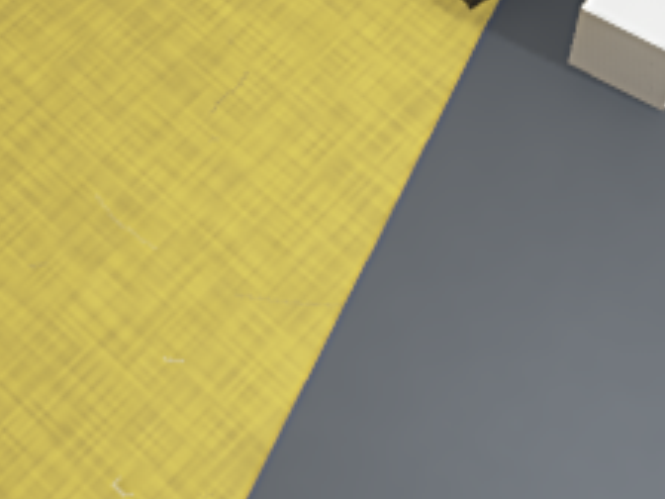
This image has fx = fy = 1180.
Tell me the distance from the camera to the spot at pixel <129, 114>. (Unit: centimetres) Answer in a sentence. Judging by eye, the spot at pixel <129, 114> is 35.8 cm from the camera.
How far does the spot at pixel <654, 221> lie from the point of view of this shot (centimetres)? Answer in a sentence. Measured from the camera, the spot at pixel <654, 221> is 33.3 cm away.
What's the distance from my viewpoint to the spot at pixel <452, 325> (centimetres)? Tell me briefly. The spot at pixel <452, 325> sits 32.7 cm from the camera.
